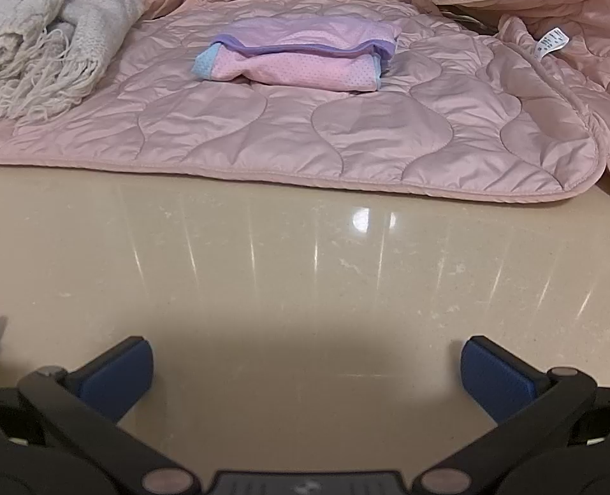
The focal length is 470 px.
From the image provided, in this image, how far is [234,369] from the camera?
158 mm

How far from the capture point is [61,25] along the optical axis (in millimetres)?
335

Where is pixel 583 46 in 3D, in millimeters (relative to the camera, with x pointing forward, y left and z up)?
(414, -301, 214)

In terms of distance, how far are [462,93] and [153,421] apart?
0.305 metres

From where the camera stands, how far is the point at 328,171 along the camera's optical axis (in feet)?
0.810

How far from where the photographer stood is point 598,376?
0.487 feet

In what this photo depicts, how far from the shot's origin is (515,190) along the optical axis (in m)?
0.232

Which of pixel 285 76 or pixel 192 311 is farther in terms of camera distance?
pixel 285 76

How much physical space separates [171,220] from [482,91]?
0.827 ft

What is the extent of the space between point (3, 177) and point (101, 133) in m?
0.073

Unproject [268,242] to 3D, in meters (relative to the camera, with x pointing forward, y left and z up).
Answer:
(0.210, 0.016, 0.002)

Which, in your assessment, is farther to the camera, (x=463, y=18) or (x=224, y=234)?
(x=463, y=18)

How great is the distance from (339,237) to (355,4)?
490 mm

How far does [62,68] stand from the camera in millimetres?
322

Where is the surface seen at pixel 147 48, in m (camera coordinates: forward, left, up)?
(0.429, 0.159, 0.199)

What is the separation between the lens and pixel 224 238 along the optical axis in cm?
21.3

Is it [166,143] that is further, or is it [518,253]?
[166,143]

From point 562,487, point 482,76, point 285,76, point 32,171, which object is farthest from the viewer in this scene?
point 482,76

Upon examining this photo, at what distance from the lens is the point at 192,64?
38.2cm

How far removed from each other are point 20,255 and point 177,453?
137mm

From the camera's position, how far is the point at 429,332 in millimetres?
170

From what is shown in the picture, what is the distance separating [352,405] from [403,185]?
127mm

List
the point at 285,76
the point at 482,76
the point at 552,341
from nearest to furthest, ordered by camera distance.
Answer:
the point at 552,341 → the point at 285,76 → the point at 482,76
